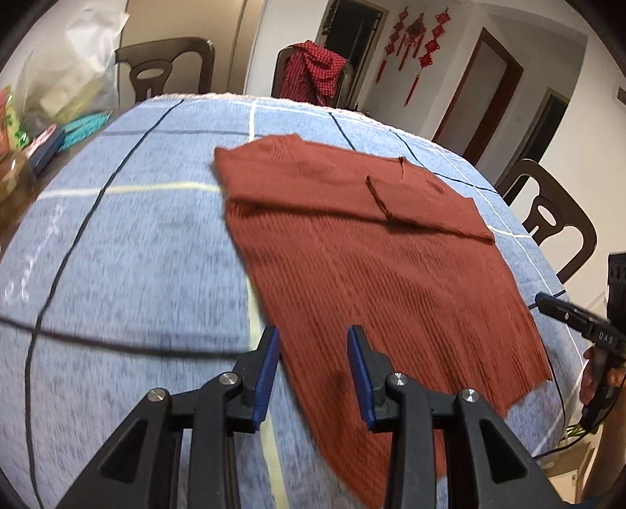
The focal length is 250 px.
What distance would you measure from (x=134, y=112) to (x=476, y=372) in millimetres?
610

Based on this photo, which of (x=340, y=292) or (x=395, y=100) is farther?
(x=395, y=100)

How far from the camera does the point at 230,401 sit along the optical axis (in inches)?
2.62

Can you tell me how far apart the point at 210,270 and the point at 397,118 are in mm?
2983

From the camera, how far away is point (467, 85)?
1913 mm

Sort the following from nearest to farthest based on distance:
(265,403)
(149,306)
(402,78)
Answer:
(265,403) → (149,306) → (402,78)

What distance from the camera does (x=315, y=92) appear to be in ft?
3.284

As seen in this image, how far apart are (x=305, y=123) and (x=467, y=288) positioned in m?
0.373

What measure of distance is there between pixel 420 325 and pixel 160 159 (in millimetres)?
304

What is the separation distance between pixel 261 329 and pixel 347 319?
2.07 inches

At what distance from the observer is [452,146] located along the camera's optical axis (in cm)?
254.6

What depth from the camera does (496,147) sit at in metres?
2.171

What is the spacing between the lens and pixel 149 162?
21.6cm

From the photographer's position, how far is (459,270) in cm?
21.7

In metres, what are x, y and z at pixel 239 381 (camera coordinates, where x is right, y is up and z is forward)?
(-0.025, -0.042, 0.072)

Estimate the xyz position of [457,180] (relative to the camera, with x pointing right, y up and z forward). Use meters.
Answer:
(0.314, 0.166, 0.452)

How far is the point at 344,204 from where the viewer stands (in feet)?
0.747

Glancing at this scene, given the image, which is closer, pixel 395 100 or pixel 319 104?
pixel 319 104

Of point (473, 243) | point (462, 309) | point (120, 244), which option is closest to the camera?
point (120, 244)

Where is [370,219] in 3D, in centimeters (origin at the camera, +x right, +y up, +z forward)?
(5.5, 3.4, 23.2)

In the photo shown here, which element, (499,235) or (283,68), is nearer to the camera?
(499,235)

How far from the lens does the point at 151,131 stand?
268 mm

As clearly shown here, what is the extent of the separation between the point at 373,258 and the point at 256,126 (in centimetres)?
29.2
